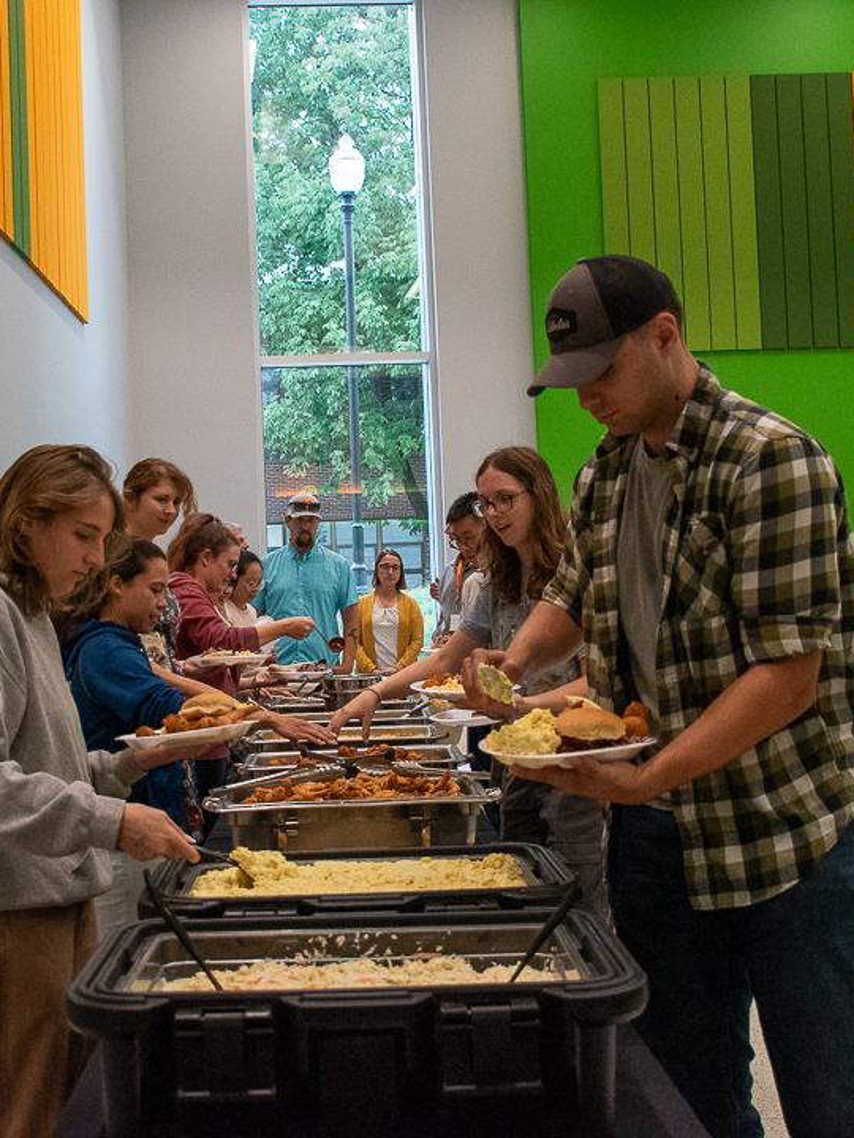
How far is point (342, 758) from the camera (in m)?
2.871
